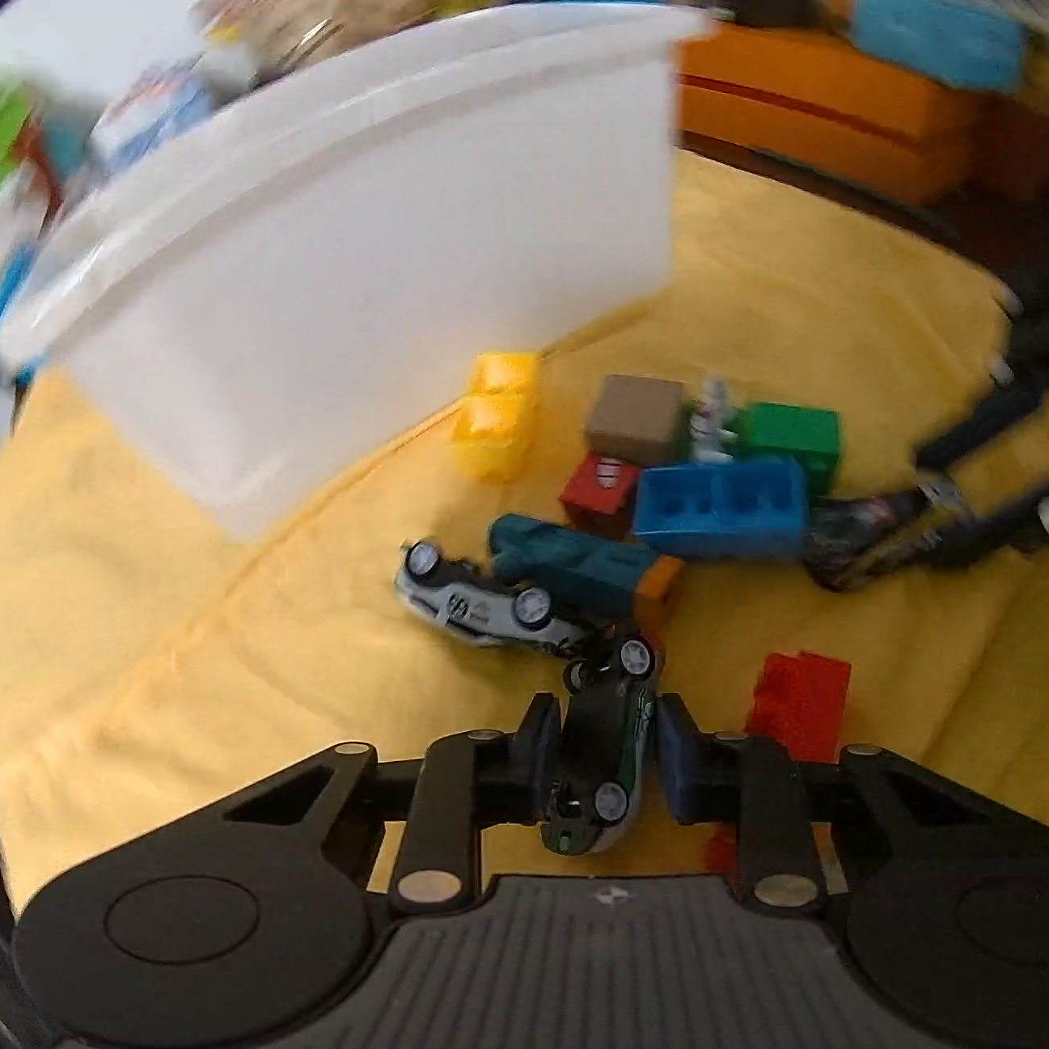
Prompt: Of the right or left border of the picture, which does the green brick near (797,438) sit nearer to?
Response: right

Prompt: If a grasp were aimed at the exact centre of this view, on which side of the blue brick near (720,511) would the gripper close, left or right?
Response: left

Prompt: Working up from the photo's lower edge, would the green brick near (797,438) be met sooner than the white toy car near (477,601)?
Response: no

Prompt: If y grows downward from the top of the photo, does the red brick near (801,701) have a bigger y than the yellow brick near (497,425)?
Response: yes

